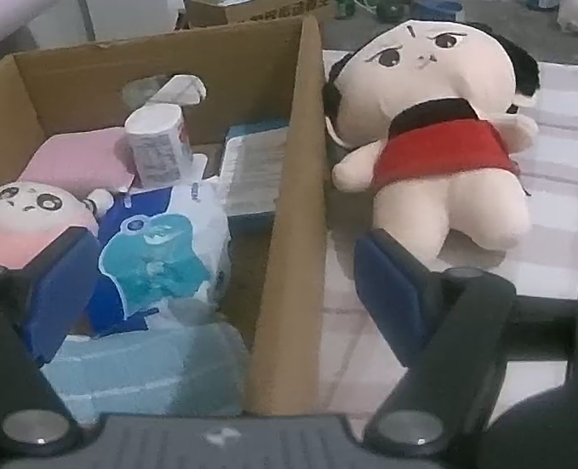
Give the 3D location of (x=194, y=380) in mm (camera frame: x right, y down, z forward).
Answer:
(-51, 83, 347)

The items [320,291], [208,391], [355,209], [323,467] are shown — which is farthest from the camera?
[355,209]

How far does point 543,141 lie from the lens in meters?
0.484

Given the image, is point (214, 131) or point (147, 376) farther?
point (214, 131)

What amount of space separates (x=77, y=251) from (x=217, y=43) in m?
0.441

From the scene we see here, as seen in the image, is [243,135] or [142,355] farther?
[243,135]

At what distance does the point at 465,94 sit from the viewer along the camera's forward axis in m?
0.412

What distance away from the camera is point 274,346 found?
24.3 centimetres

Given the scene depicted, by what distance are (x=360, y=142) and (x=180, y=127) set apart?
0.151 meters

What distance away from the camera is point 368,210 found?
17.75 inches

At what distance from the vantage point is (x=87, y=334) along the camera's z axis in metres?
0.395

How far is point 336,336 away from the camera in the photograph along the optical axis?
0.382 m

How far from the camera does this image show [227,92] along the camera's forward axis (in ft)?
1.783

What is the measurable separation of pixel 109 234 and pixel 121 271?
5.0 centimetres

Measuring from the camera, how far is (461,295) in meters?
0.094

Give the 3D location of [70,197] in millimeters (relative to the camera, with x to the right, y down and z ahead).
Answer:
(-157, -23, 440)

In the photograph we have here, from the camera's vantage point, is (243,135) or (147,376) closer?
(147,376)

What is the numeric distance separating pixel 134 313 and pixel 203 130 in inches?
8.88

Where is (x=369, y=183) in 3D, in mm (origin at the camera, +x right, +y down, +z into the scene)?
(52, -33, 413)

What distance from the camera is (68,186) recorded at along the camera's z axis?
512 millimetres

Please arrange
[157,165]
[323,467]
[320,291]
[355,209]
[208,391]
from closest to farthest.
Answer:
[323,467] → [208,391] → [320,291] → [355,209] → [157,165]

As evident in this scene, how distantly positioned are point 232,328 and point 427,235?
13.2 centimetres

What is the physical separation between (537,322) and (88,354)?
1.024ft
